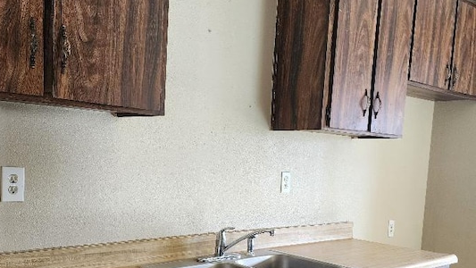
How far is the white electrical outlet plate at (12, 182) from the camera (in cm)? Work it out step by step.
Endpoints: (12, 166), (12, 202)
Actual size ~ 12.1 cm
Size in pixels = 202 - 166 = 36 px
Focal length ~ 500 px
Distance from the camera = focal length * actual size / size in pixels = 500 * 12.1 / 36 = 168.1 cm
